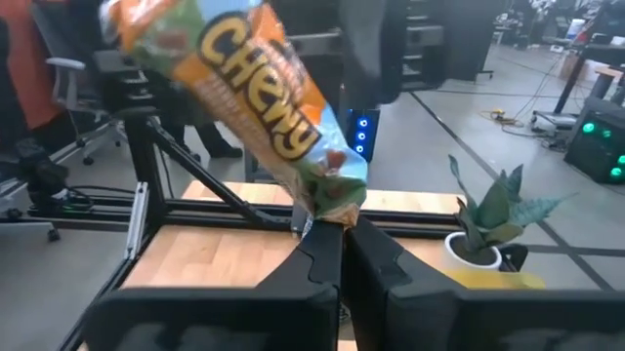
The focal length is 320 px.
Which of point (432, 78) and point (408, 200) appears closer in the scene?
point (432, 78)

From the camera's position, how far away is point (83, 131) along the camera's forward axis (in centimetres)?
287.1

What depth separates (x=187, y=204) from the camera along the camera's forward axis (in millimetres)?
732

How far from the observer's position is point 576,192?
2641 mm

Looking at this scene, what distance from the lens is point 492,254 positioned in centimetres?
56.1

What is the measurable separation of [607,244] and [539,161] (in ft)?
4.306

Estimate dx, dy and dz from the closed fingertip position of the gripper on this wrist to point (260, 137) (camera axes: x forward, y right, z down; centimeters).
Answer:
(-1.9, -2.5, -2.9)

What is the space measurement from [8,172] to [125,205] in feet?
0.721

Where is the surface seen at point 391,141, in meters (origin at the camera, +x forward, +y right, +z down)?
(3.371, 0.858, -0.355)

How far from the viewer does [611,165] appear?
2.769m

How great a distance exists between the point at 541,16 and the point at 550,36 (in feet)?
0.968

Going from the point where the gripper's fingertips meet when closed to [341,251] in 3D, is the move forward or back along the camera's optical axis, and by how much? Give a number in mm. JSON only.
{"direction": "back", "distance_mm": 30}

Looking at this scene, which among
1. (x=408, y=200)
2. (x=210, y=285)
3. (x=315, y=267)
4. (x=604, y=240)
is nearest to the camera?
(x=315, y=267)

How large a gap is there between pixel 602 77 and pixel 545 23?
1227 millimetres

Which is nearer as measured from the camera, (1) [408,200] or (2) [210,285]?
(2) [210,285]

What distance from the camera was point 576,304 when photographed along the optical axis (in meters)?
0.034

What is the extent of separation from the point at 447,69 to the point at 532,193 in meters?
3.001

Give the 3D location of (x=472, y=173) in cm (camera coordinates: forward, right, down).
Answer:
(285.3, 146.9, -1.7)

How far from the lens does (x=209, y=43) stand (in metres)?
0.081

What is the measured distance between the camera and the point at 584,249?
78.58 inches

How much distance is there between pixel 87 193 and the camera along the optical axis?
737 millimetres

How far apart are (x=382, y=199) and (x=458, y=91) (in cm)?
518.4

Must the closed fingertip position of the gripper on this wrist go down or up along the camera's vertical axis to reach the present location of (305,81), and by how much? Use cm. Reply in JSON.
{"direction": "up", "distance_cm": 4.6}

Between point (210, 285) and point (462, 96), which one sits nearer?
point (210, 285)

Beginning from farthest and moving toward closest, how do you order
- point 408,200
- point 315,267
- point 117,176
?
point 117,176, point 408,200, point 315,267

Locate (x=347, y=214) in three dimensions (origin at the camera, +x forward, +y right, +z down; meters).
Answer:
(0.094, 0.011, 0.012)

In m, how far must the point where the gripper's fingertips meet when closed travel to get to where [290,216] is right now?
0.623
